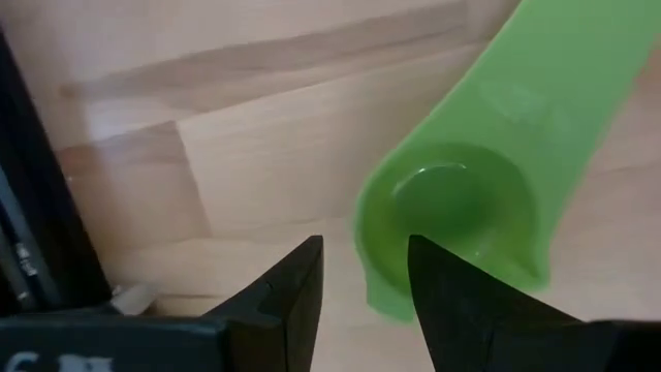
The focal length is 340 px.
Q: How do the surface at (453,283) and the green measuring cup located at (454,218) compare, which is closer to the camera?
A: The surface at (453,283)
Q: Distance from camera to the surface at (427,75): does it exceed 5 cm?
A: Yes
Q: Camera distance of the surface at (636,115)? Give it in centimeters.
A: 10.0 cm
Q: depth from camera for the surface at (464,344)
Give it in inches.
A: 2.7 in
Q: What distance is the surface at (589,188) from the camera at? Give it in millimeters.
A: 107 mm
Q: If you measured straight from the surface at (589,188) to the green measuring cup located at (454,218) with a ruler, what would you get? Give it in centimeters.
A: 4.3 cm
